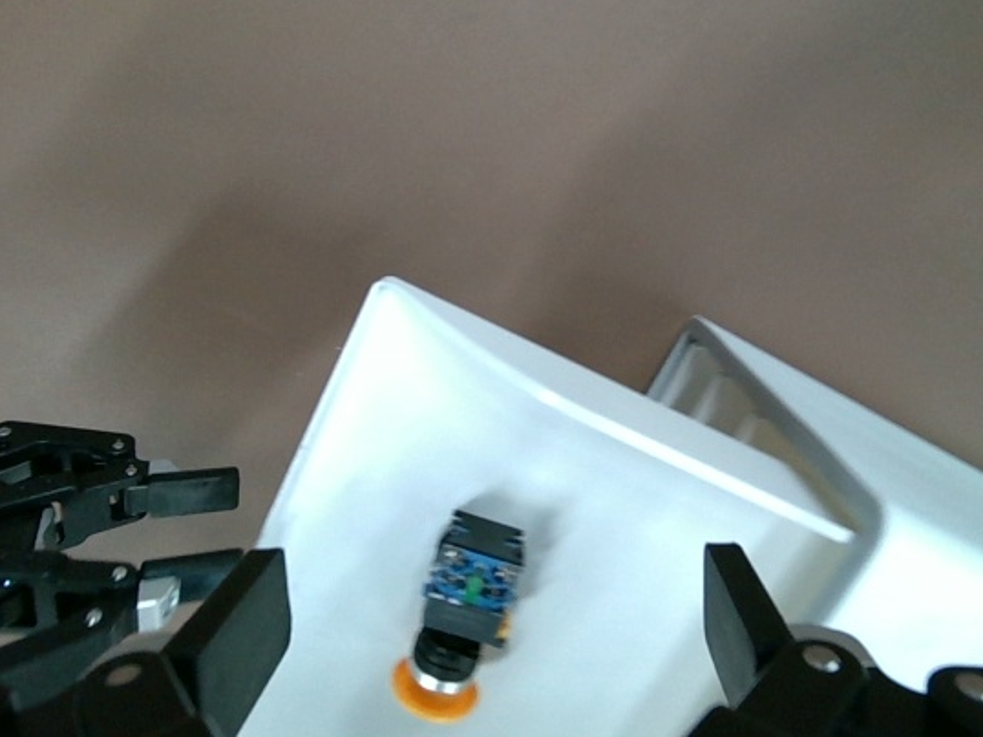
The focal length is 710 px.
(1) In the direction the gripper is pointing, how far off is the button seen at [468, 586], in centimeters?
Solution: 11.1
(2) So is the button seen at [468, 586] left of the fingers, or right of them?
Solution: left
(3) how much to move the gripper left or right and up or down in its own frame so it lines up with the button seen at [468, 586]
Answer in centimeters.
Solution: left: 1.8 and down: 6.7
